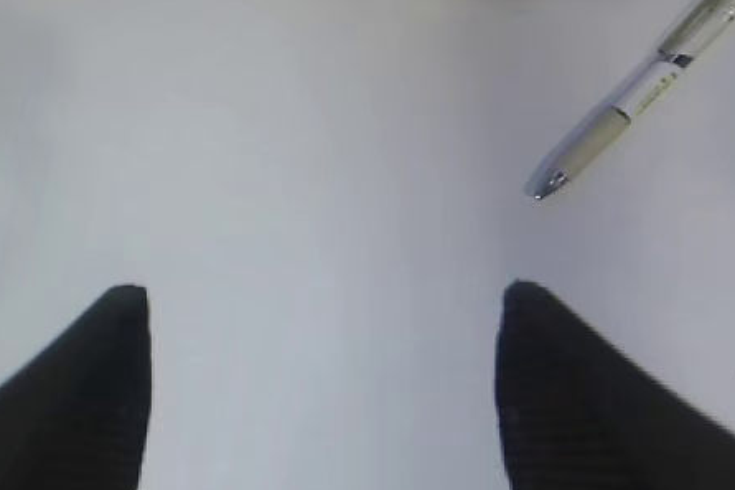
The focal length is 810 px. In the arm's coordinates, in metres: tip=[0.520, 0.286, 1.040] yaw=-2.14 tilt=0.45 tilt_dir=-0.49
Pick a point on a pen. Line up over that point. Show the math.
Pen: pixel (697, 30)
Where the gripper would land: (335, 242)
Error right in the image ≈ 0.165 m
Error up in the image ≈ 0.100 m
Image right, in the arm's axes = (cos(yaw), sin(yaw)) = (cos(-2.14), sin(-2.14)) = (-0.539, -0.842)
Image up, in the arm's axes = (-sin(yaw), cos(yaw)) = (0.842, -0.539)
Move = error right × image right + error up × image up = 0.165 × (-0.539, -0.842) + 0.100 × (0.842, -0.539) = (-0.005, -0.193) m
Goal = tip + move = (0.520, 0.286) + (-0.005, -0.193) = (0.515, 0.093) m
Length of the move = √((-0.005)² + (-0.193)²) = 0.193 m
Lined up already (within 0.02 m)? 0.193 ≥ 0.02, so no
